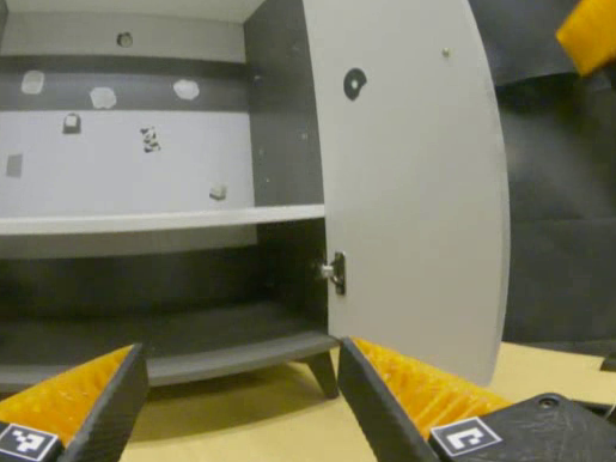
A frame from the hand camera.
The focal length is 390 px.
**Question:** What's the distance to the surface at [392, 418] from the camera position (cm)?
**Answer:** Roughly 10.3 centimeters from the viewpoint.

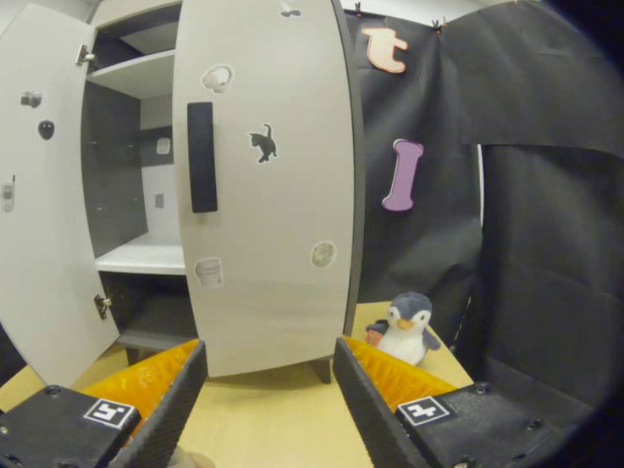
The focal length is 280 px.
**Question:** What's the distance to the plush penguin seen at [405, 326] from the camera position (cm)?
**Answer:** Roughly 54.4 centimeters from the viewpoint.

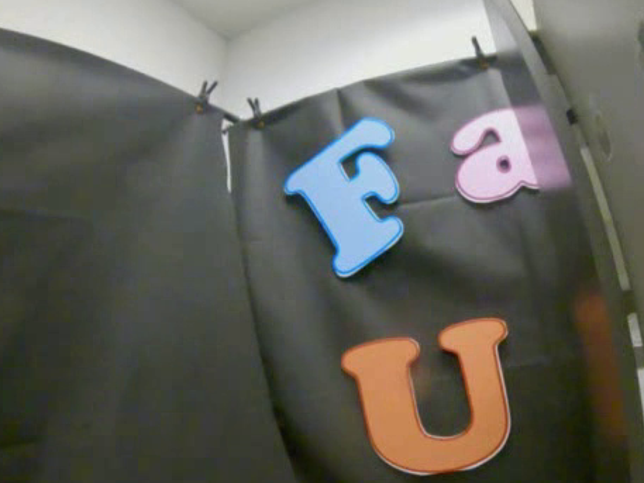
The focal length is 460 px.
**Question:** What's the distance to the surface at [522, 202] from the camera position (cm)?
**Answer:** Roughly 78.7 centimeters from the viewpoint.

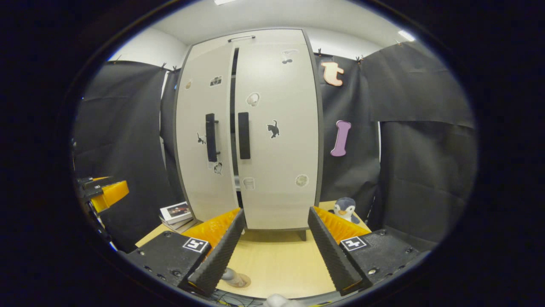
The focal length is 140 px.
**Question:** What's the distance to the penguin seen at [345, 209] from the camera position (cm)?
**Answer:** Roughly 49.4 centimeters from the viewpoint.

